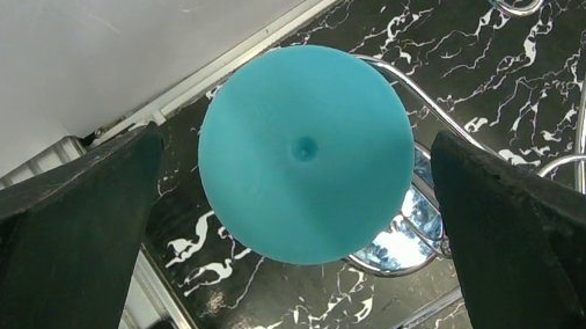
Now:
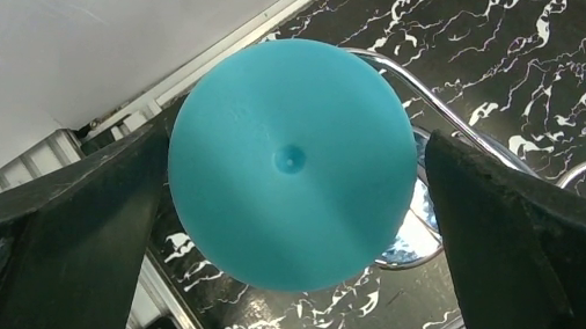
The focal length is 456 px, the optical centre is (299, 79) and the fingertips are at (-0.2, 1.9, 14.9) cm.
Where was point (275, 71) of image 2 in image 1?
[290, 71]
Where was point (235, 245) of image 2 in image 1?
[258, 222]
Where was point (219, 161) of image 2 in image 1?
[242, 150]
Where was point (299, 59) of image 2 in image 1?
[311, 61]
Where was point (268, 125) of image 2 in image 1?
[284, 119]
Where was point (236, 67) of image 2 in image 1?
[256, 68]
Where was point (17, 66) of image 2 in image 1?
[37, 73]
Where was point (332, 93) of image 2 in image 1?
[342, 92]
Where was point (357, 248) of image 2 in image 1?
[363, 227]
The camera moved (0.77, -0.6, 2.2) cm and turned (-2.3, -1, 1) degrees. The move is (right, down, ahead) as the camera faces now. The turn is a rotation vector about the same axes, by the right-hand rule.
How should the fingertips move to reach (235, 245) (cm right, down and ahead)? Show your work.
In image 1: (258, 222)
Lens distortion: small
Without the rotation = (258, 222) rotated by (2.3, 1, -1) degrees = (269, 203)
Disparity in y = 203 − 245 = -42 px
Pixels from centre = 203 − 79 = 124 px
Depth = (focal length × move down − pixels from centre × move ahead) ÷ disparity = (456 × (-0.6) − 124 × 2.2) ÷ (-42) = (-273.6 − 272.8) ÷ (-42) = -546.4 ÷ (-42) = 13.0 cm
Right of the camera = (x − centre x) × depth ÷ focal length = (235 − 299) × 13.0 ÷ 456 = -1.8 cm
Down from the camera = (y − centre y) × depth ÷ focal length = (245 − 79) × 13.0 ÷ 456 = 4.7 cm
Offset = (right, down, depth) − fingertips = (-1.8, 4.7, 13.0) − (-0.2, 1.9, 14.9) = (-1.6, 2.8, -1.9) cm
Is that point where the fingertips would close? maybe
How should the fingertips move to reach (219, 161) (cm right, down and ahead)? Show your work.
In image 1: (242, 150)
Lens distortion: small
Without the rotation = (242, 150) rotated by (2.3, 1, -1) degrees = (251, 132)
Disparity in x = 251 − 219 = 32 px
Pixels from centre = 251 − 299 = -48 px
Depth = (focal length × move right − pixels from centre × move ahead) ÷ disparity = (456 × 0.77 − (-48) × 2.2) ÷ 32 = (351.12 − (-105.6)) ÷ 32 = 456.72 ÷ 32 = 14.3 cm
Right of the camera = (x − centre x) × depth ÷ focal length = (219 − 299) × 14.3 ÷ 456 = -2.5 cm
Down from the camera = (y − centre y) × depth ÷ focal length = (161 − 79) × 14.3 ÷ 456 = 2.6 cm
Offset = (right, down, depth) − fingertips = (-2.5, 2.6, 14.3) − (-0.2, 1.9, 14.9) = (-2.3, 0.7, -0.6) cm
Is that point where the fingertips would close? maybe
